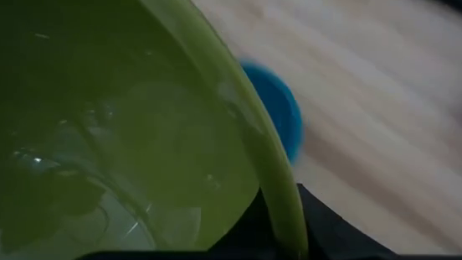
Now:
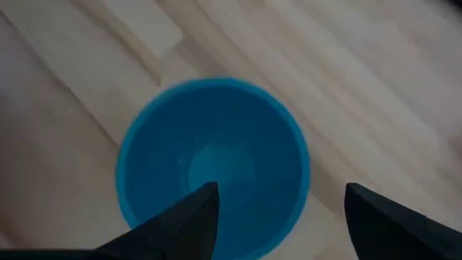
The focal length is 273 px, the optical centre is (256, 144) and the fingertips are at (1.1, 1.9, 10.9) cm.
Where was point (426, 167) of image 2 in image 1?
[428, 134]
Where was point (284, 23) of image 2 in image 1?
[280, 28]
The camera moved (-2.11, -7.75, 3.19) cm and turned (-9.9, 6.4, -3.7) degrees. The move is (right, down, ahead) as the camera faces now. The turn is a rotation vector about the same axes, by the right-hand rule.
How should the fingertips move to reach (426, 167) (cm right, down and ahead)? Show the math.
In image 1: (428, 134)
Lens distortion: small
With the camera's turn undone = (428, 134) rotated by (9.9, -6.4, 3.7) degrees = (392, 98)
Parallax in y = 98 - 167 = -69 px
Pixels from centre = 98 - 144 = -46 px
Depth = (focal length · move down - pixels from centre · move ahead) / parallax = (273 · (-7.75) - (-46) · 3.19) / (-69) = (-2115.75 - (-146.74)) / (-69) = -1969.01 / (-69) = 28.5 cm
Right of the camera ≈ 17.9 cm
Down from the camera ≈ 2.4 cm
Offset = (right, down, depth) - fingertips = (17.9, 2.4, 28.5) - (1.1, 1.9, 10.9) = (16.8, 0.5, 17.6) cm
Between the fingers? no
